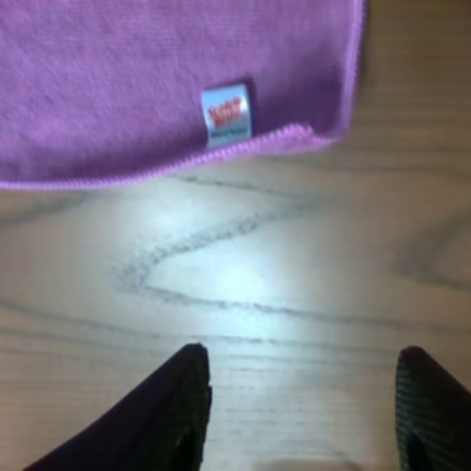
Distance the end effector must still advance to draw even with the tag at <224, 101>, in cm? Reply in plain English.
Projected onto the approach axis, the distance from the fingertips to the tag at <224, 101> comes to 11.8 cm.
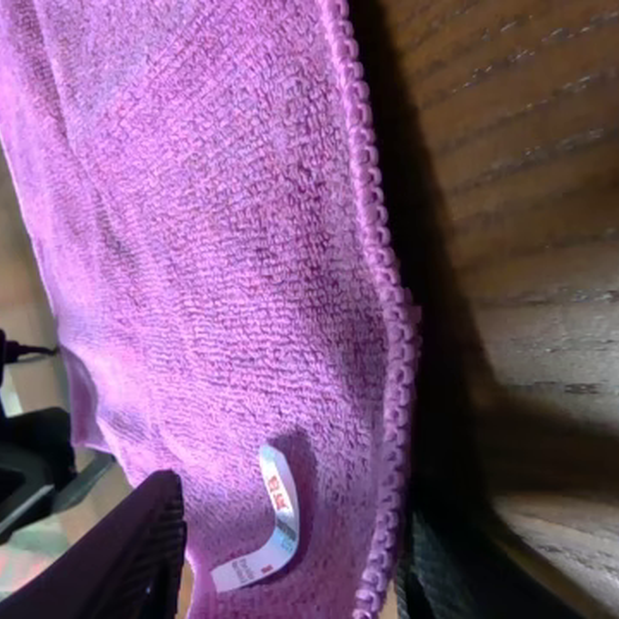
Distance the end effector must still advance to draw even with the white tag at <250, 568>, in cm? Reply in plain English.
Projected onto the approach axis, the distance from the fingertips to the white tag at <250, 568> comes to 1.8 cm.
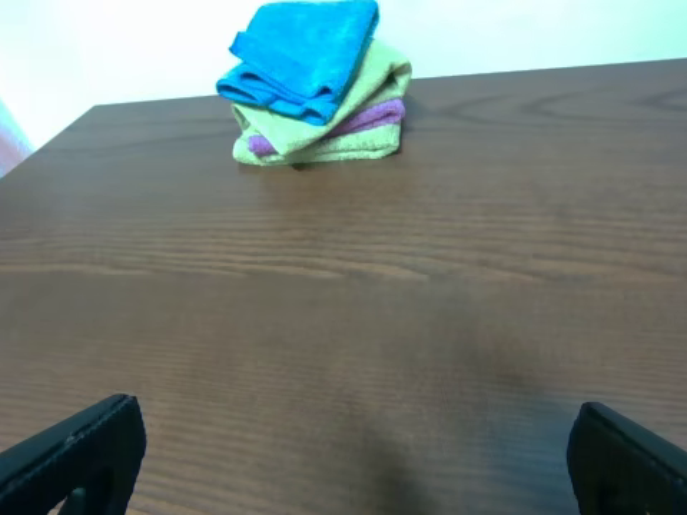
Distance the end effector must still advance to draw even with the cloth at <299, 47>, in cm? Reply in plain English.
Projected onto the approach axis, the distance from the fingertips to the cloth at <299, 47> comes to 40.1 cm.
